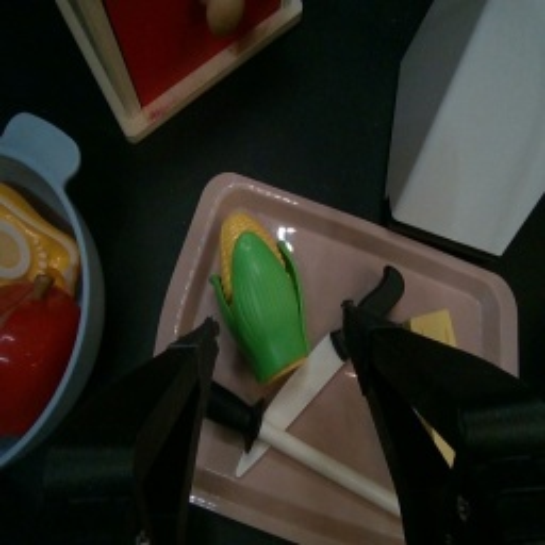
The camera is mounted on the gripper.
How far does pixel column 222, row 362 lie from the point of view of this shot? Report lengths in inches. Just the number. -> 9.2
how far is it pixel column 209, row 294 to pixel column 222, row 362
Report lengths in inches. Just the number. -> 1.5
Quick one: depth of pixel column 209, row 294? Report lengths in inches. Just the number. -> 9.4
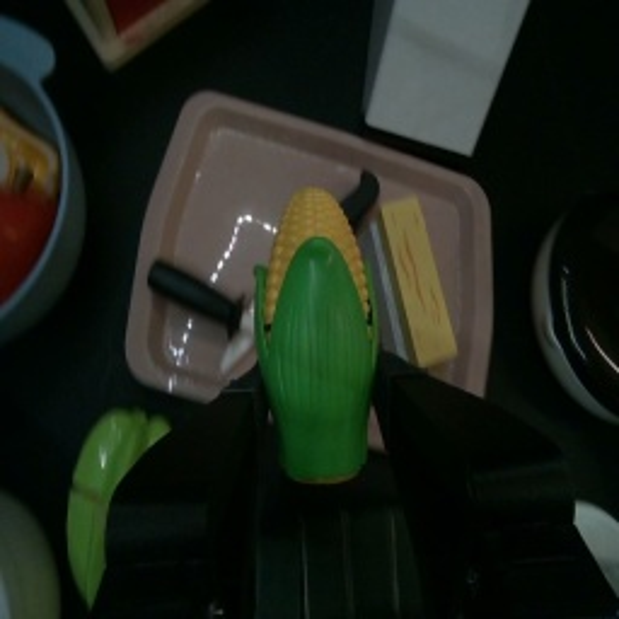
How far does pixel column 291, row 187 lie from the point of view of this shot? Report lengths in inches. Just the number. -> 11.7
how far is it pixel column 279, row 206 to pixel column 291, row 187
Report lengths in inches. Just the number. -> 0.6
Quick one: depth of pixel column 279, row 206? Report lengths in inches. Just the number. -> 11.5
